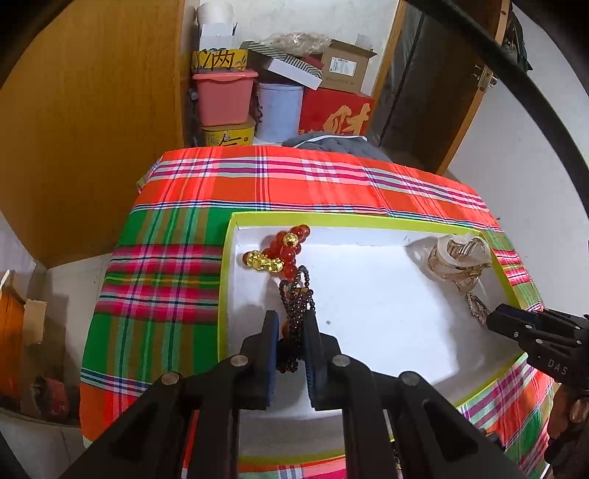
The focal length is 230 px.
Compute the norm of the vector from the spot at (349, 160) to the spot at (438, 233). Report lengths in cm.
I get 15.9cm.
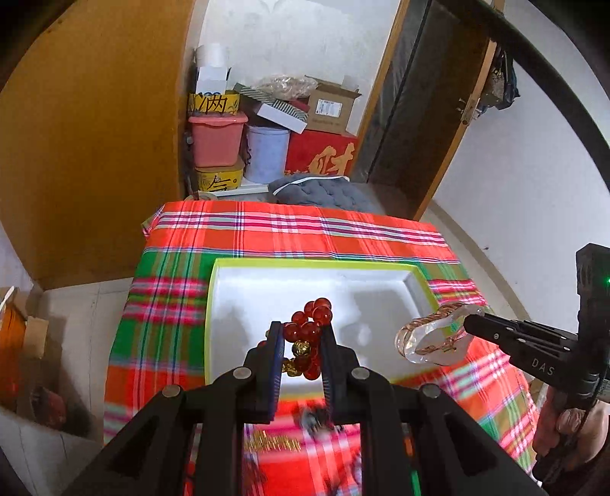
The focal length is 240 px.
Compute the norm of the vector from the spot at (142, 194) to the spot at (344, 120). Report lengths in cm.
I get 95.9cm.
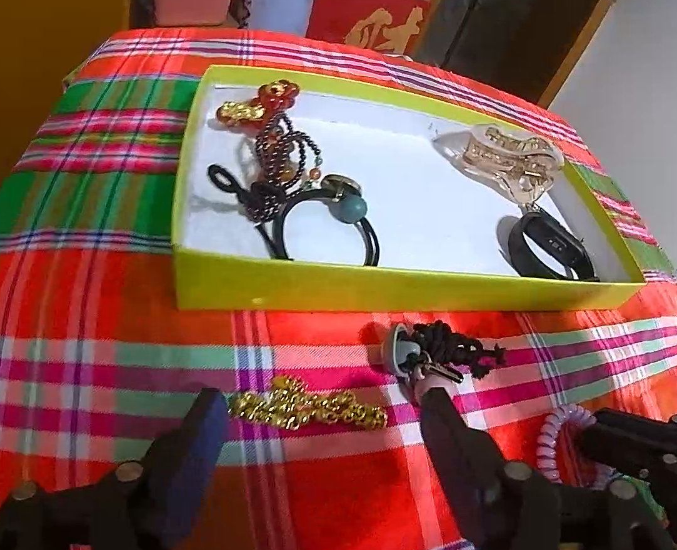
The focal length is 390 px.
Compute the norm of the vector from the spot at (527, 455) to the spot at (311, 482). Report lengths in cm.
I get 9.5cm.
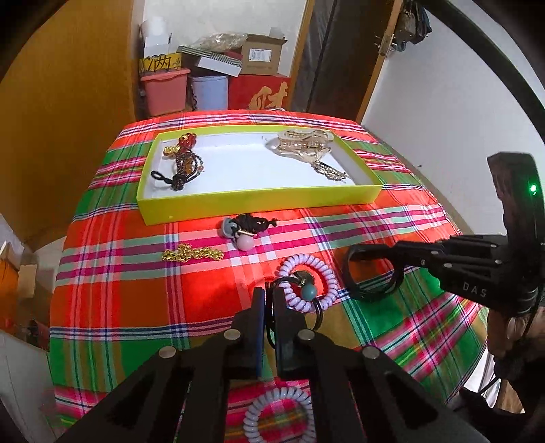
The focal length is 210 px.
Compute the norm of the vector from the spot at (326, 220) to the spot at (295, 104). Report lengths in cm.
I get 182.6cm.
